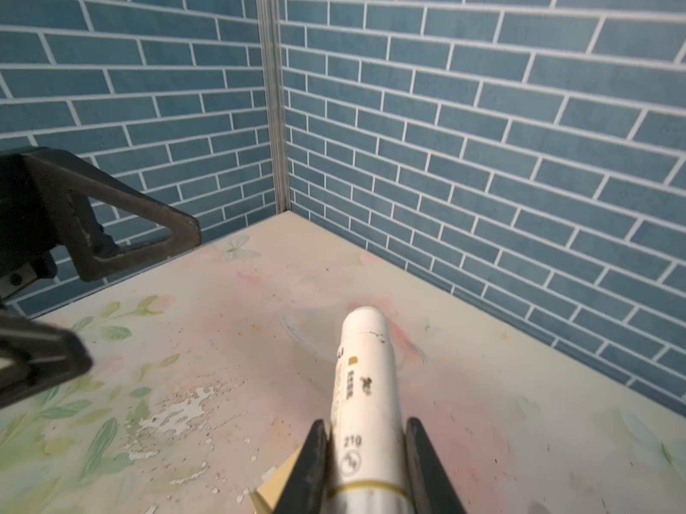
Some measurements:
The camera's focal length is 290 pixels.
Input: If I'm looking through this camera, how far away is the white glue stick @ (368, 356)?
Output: 10.6 cm.
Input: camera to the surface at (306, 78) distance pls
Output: 70.2 cm.
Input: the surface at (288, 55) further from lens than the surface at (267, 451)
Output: Yes.
